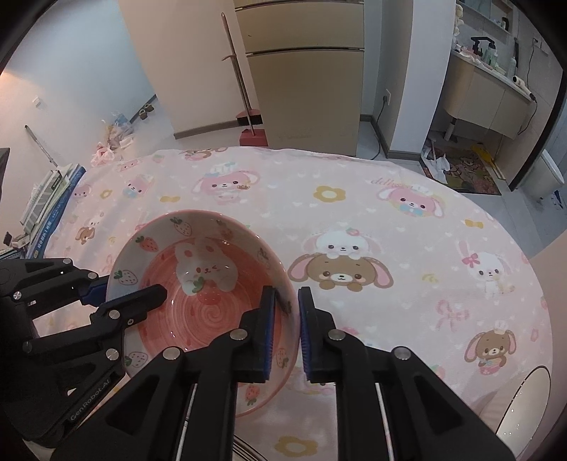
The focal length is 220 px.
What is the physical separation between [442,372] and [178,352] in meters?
0.215

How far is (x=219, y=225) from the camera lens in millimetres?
124

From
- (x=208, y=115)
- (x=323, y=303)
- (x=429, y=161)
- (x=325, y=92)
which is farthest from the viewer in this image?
(x=208, y=115)

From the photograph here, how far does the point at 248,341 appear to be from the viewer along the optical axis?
74 millimetres

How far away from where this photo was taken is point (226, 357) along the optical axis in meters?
0.064

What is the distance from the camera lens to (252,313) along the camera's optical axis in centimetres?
9.5

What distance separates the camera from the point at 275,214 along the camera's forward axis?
23.5 cm

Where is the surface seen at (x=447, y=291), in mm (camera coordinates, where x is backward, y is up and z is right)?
(-168, -55, 166)

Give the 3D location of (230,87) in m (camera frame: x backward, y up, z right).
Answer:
(-1.200, 1.014, -0.353)

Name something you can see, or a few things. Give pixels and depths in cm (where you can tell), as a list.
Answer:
- pale plate (525, 408)
- broom (248, 117): 123.1 cm
- pink cartoon-print cloth (354, 220): 22.0 cm
- bowl (206, 305): 15.3 cm

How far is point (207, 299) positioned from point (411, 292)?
0.591 ft

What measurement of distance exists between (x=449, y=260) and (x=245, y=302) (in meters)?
0.210

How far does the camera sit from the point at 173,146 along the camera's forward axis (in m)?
1.595

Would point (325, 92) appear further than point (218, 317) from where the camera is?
Yes

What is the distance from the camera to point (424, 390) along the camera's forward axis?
45mm

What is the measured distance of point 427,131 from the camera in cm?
99.8

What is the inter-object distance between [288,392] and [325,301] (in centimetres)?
8.6

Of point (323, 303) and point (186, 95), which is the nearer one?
point (323, 303)
